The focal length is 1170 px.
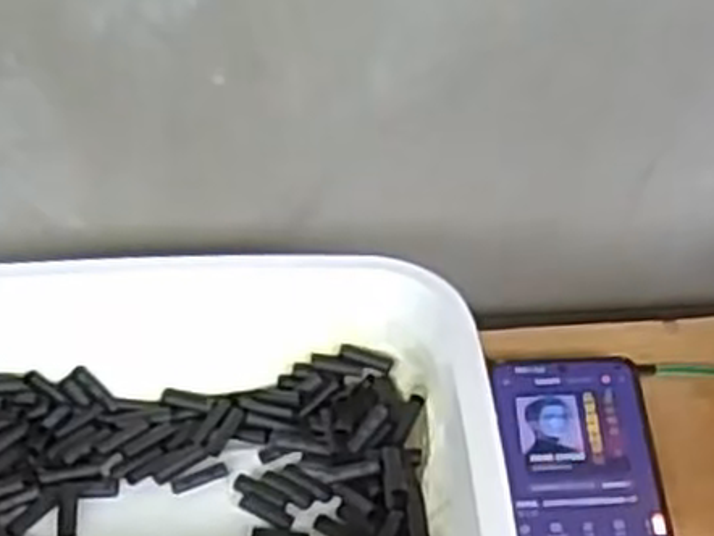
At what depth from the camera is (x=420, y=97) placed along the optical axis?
59.8 cm

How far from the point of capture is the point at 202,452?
0.544 metres

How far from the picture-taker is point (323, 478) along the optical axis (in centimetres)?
52.4

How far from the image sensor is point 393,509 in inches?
19.77

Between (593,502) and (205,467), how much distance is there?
0.585ft

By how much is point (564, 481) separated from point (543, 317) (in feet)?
0.536

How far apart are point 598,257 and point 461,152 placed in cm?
11.4

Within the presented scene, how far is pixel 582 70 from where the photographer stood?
0.597 m

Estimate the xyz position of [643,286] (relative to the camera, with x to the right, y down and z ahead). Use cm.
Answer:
(17.1, 1.1, 68.4)

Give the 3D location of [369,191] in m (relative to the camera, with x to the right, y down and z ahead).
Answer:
(0.008, -0.039, 0.622)

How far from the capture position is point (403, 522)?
19.56 inches

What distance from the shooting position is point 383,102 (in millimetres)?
597

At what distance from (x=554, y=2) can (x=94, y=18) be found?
0.707 ft

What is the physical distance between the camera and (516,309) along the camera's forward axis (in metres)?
0.677

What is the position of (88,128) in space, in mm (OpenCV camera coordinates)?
(-130, -67, 608)

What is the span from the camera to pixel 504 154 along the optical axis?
62.1 cm
